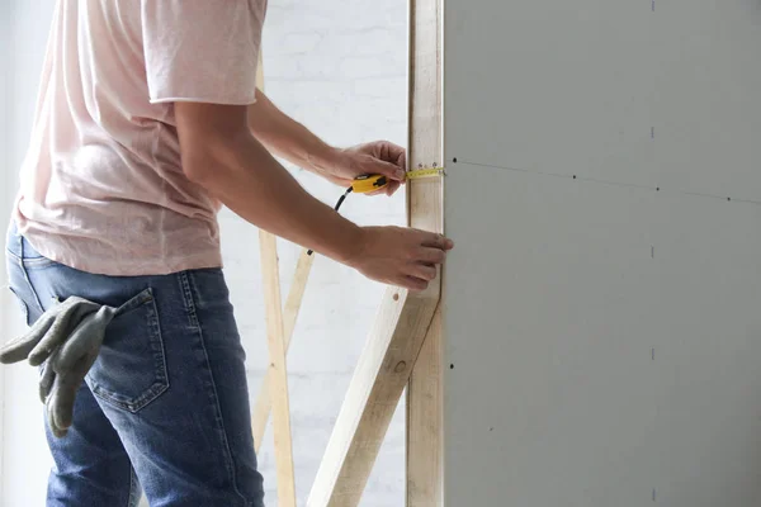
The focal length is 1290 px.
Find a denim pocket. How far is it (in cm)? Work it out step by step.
Location: (131, 356)
Endpoints: (122, 408), (146, 289)
Apparent span = √((146 - 122)² + (408 - 289)²) = 121 px
Real span ≈ 16.0 cm
Distance from the camera = focal length · real span / apparent span = 1290 · 16.0 / 121 = 170.6 cm
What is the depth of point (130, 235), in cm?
170.6
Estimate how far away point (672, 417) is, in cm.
244.2
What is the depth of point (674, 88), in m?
2.43
